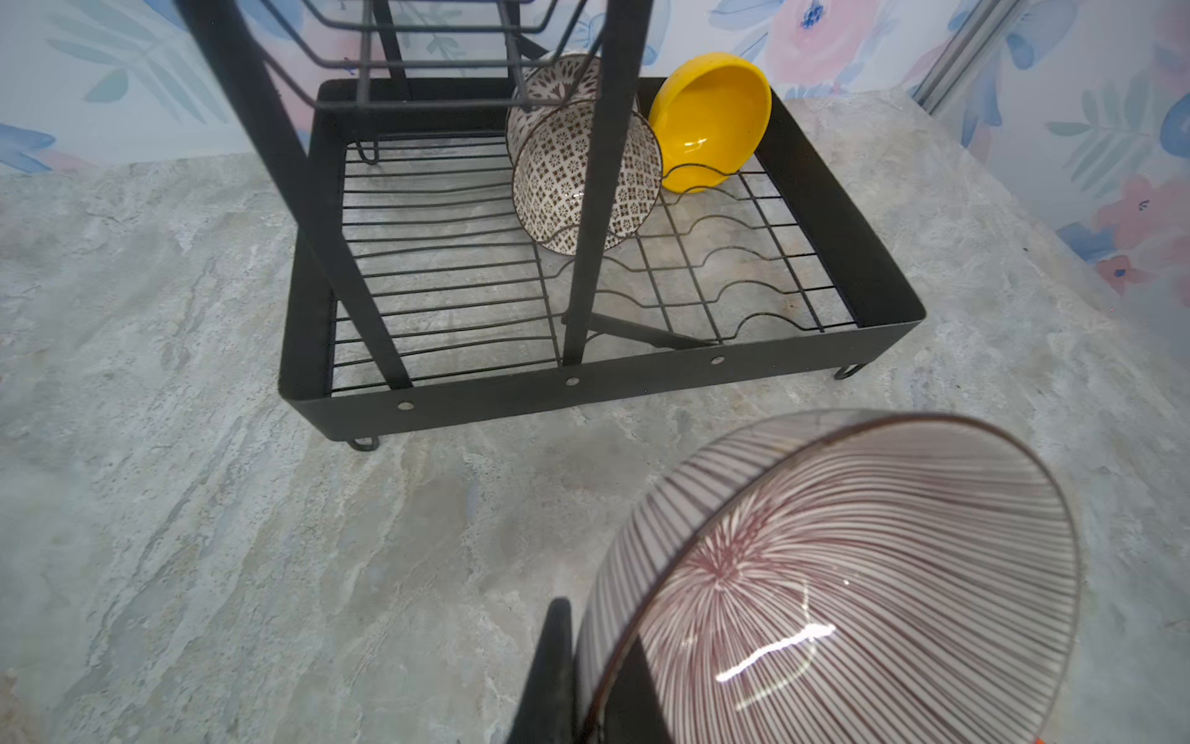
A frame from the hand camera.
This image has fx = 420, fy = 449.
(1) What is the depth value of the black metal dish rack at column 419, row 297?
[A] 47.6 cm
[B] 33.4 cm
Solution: B
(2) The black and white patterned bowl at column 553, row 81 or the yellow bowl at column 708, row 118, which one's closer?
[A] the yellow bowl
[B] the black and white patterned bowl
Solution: B
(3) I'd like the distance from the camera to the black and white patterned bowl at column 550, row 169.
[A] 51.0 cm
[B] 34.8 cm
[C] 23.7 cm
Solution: B
